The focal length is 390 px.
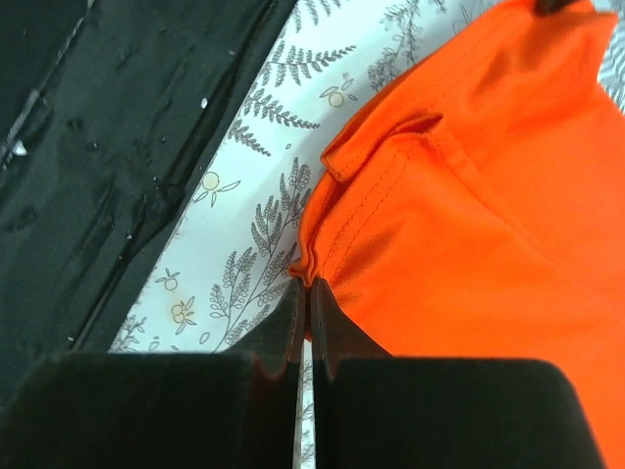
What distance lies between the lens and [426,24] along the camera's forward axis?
19.7 centimetres

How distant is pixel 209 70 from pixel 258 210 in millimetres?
69

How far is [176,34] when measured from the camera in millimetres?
174

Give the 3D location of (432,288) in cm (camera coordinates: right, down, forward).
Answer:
(6.0, 2.7, 19.2)

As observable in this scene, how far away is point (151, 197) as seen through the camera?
177mm

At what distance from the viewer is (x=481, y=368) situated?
0.109 feet

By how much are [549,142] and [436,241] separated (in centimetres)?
8.8

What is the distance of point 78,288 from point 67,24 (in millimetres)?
116

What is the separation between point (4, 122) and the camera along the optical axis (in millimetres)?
163

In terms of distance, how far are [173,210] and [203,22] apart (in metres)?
0.088

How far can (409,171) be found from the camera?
0.174 meters

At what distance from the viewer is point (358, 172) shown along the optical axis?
0.553ft

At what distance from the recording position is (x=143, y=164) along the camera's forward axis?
0.176 metres

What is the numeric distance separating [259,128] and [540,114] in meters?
0.143

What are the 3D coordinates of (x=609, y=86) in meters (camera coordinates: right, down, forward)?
(0.172, -0.086, 0.222)

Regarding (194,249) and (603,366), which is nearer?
(194,249)

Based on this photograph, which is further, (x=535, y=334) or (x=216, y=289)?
(x=535, y=334)

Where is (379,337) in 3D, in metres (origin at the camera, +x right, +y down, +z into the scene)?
(0.033, 0.050, 0.188)

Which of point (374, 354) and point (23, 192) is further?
point (23, 192)

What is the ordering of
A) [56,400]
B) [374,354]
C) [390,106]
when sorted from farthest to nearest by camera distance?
[390,106] > [374,354] > [56,400]

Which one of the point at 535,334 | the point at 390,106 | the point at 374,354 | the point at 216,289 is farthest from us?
the point at 535,334

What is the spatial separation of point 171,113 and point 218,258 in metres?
0.070

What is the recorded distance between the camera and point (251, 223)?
18.7 cm
